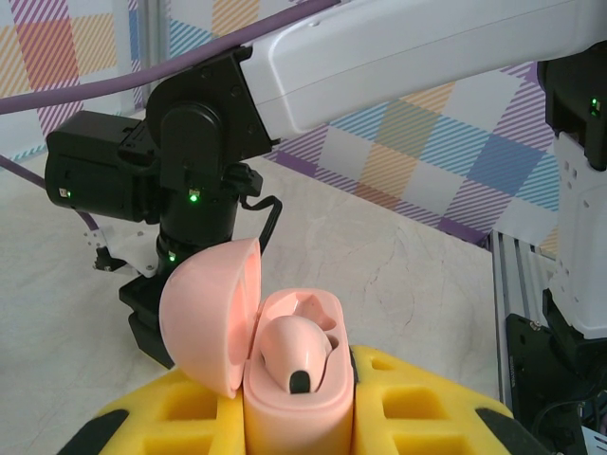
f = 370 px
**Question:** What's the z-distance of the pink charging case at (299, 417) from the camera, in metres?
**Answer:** 0.061 metres

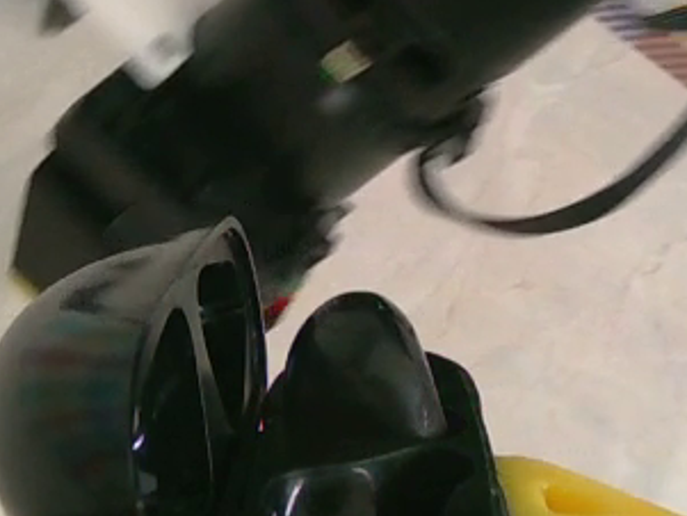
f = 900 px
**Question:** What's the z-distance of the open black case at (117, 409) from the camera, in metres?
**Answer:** 0.056 metres

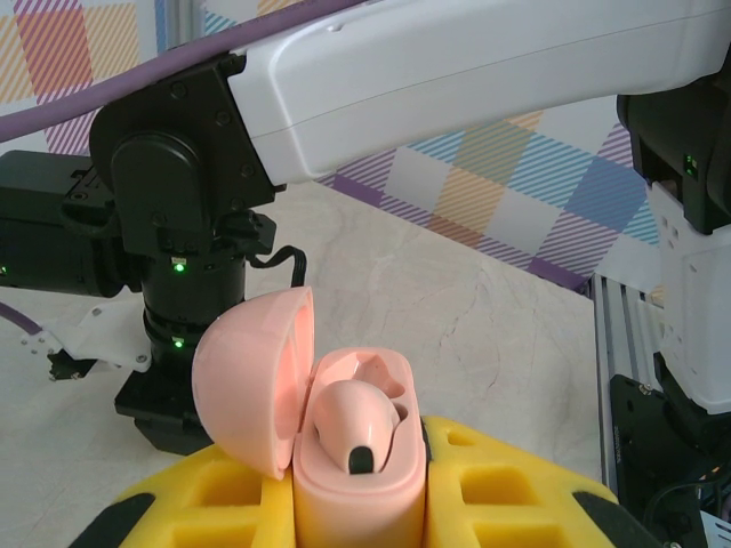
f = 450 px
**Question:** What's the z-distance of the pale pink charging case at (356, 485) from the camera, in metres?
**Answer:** 0.059 metres

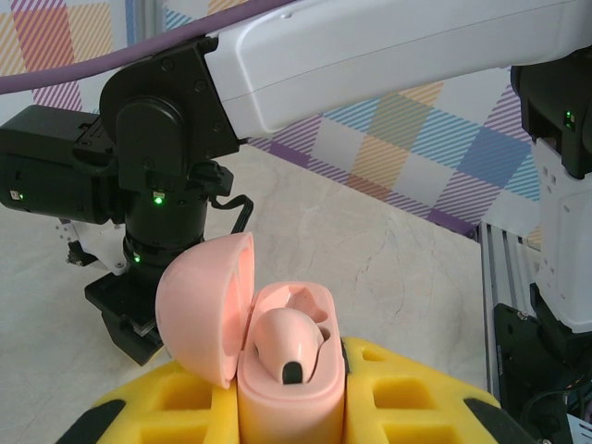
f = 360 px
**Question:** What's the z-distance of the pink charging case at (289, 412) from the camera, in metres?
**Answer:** 0.061 metres

